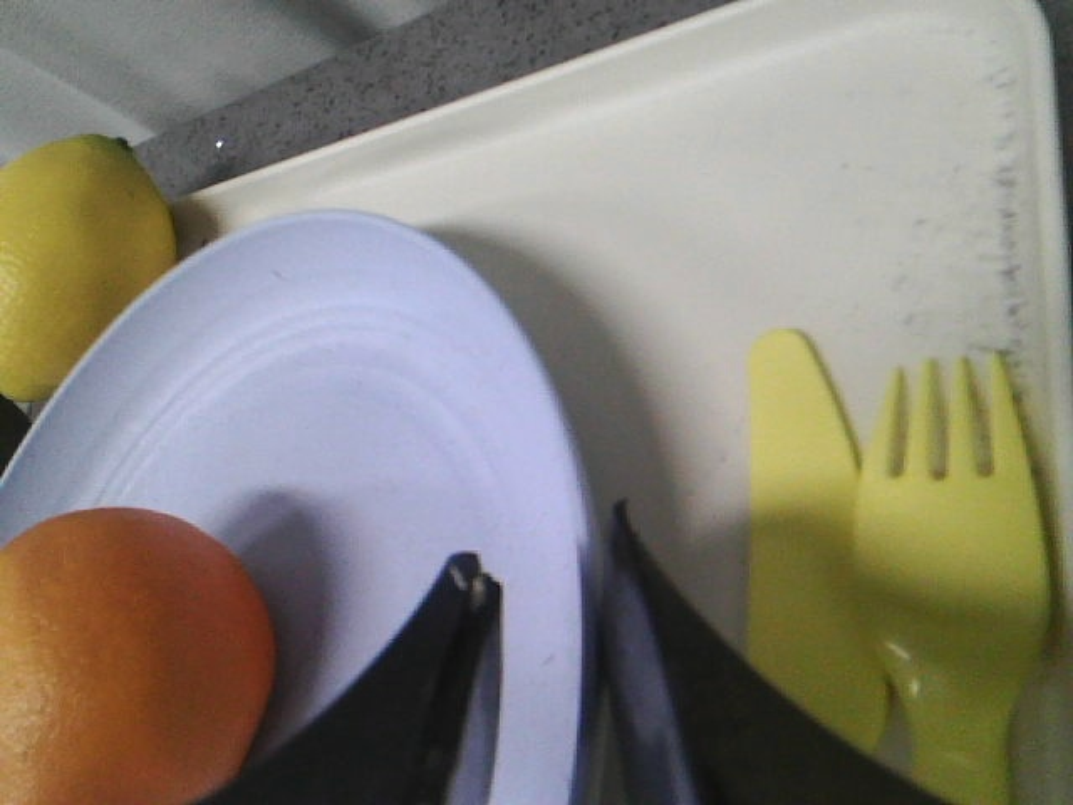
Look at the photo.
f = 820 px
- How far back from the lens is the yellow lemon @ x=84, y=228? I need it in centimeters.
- 25.8 cm
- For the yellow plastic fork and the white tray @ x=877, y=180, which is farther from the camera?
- the white tray
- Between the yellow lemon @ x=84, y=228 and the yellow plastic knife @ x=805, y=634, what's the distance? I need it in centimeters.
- 23.8 cm
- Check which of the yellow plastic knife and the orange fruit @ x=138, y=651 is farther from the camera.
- the orange fruit
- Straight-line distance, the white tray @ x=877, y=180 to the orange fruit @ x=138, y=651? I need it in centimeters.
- 16.4 cm
